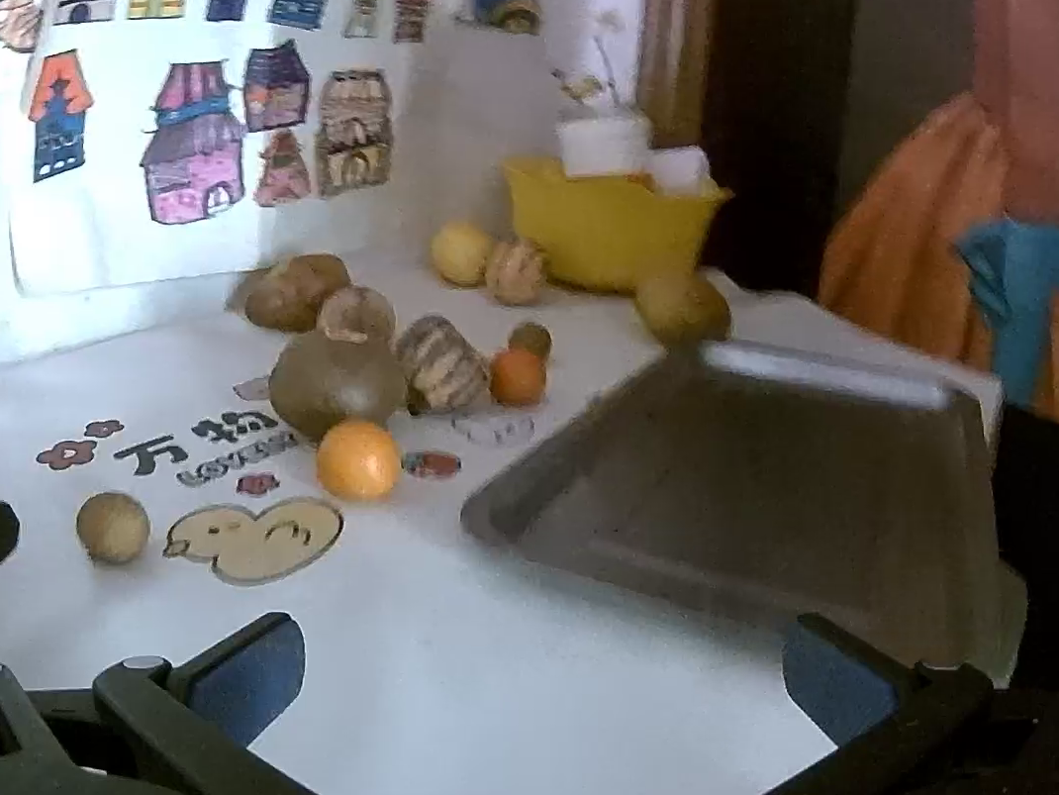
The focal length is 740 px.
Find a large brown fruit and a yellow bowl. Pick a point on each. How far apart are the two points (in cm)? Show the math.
Large brown fruit: pixel (328, 382), depth ≈ 32.7 cm
Yellow bowl: pixel (609, 231), depth ≈ 59.4 cm
Difference across the image ≈ 21.2 cm
Depth difference = 59.4 − 32.7 = 26.7 cm
Total distance = √(difference across the image² + depth difference²) = √(21.2² + 26.7²) = 34.1 cm
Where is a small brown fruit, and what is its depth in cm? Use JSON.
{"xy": [114, 526], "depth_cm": 23.4}
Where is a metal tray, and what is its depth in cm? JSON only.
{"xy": [740, 480], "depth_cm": 34.4}
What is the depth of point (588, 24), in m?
0.694
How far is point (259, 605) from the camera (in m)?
0.235
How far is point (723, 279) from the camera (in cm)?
72.1
